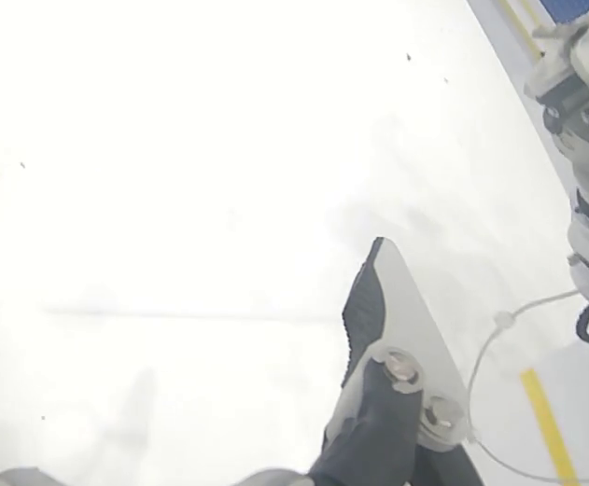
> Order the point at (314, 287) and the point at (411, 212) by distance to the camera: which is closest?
The point at (314, 287)
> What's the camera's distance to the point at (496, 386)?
Around 0.512 m
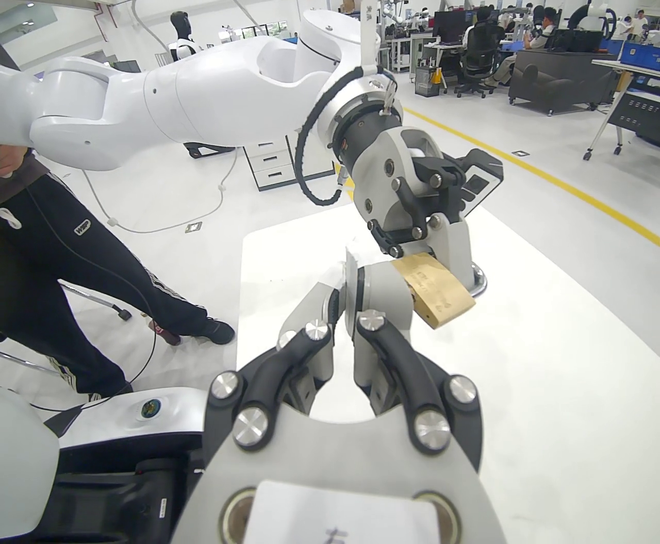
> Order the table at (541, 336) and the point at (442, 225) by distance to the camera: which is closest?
The point at (442, 225)
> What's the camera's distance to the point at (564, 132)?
Around 2.456 m
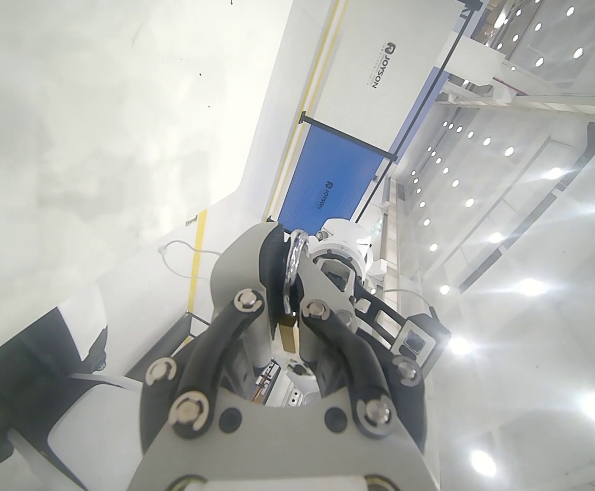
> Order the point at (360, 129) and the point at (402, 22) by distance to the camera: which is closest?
The point at (402, 22)
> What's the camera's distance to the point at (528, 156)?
Around 5.105 m
